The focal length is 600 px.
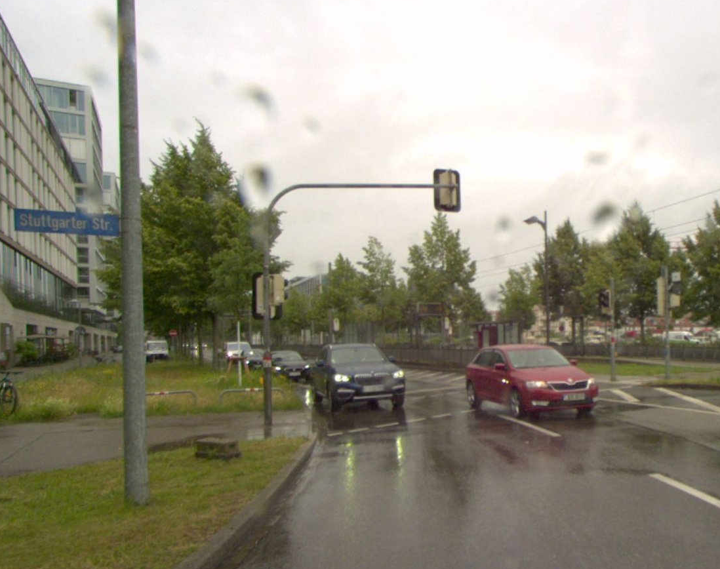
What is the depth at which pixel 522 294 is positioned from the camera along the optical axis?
4499 cm

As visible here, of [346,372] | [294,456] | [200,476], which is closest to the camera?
[200,476]

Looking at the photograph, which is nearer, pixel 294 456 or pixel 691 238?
pixel 294 456

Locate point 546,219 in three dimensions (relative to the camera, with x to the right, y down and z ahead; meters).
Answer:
(7.44, -2.57, 22.72)

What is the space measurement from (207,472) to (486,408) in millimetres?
7069

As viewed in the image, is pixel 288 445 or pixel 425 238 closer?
pixel 288 445

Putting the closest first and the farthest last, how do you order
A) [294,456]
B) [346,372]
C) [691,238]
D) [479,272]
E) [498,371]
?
[294,456] < [498,371] < [346,372] < [479,272] < [691,238]

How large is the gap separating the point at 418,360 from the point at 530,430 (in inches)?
993

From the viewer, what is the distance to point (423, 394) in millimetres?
18940

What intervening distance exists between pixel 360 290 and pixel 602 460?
115 ft

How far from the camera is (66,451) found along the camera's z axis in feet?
35.7

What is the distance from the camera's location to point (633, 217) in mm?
49139

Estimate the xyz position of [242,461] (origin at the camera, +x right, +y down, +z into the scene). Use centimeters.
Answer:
(-159, 258, 889)

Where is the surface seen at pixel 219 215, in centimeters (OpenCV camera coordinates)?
(-537, -272, 2699)

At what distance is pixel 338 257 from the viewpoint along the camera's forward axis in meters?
52.2

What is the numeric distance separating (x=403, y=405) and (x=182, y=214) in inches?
647

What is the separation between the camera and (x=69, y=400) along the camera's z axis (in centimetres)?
1731

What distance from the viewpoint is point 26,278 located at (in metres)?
62.4

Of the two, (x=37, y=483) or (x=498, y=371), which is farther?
(x=498, y=371)

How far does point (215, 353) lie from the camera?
33.1 m

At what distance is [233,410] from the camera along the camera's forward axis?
15.4 metres

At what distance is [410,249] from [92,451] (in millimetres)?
23846

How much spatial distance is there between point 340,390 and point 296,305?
56.0 metres
